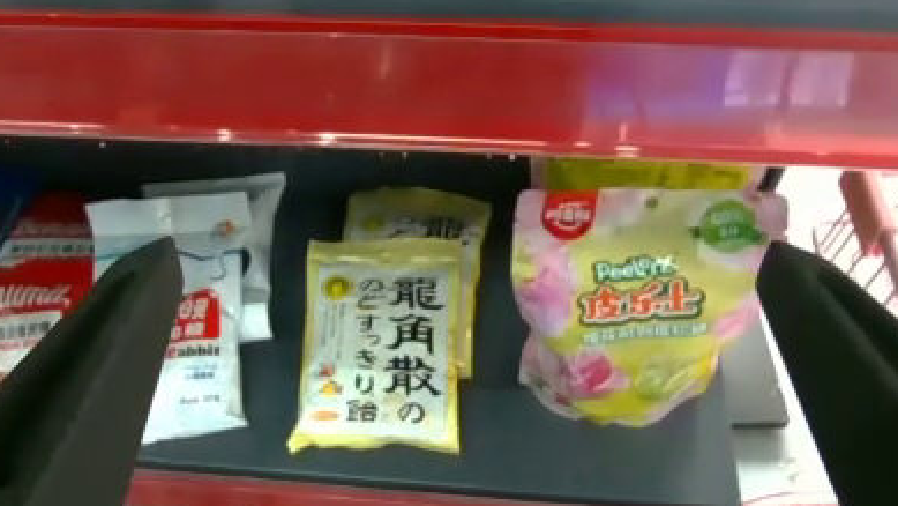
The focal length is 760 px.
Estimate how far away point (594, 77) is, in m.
0.226
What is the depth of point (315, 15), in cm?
22.8
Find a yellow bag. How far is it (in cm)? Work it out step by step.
Location: (382, 347)
Opposite edges: (305, 345), (458, 345)
Size in pixels = 458 - 305 = 153 px
Real size ≈ 12.4 cm
Depth = focal length · real size / size in pixels = 760 · 12.4 / 153 = 61.6 cm
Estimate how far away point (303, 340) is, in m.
0.639
